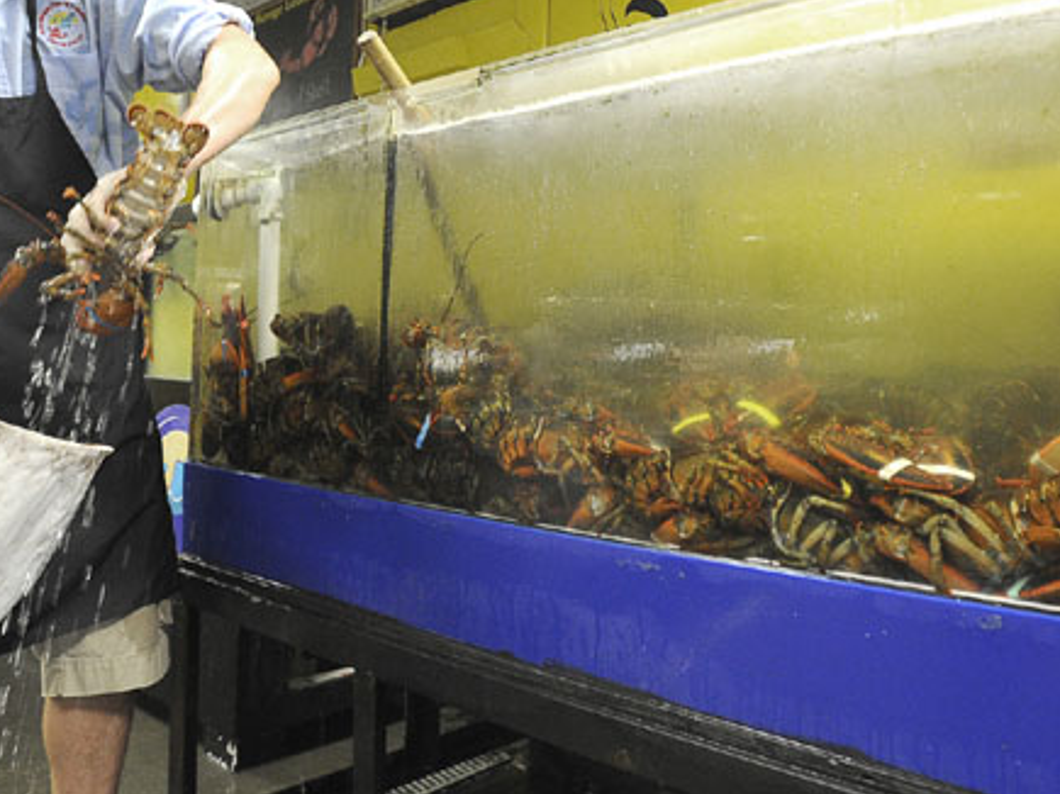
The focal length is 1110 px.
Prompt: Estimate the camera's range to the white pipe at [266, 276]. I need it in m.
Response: 1.78m

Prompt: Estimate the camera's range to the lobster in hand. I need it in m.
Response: 1.29m

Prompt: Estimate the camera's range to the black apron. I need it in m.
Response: 1.38m

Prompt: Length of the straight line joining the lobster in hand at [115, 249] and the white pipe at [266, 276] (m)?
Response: 0.50m

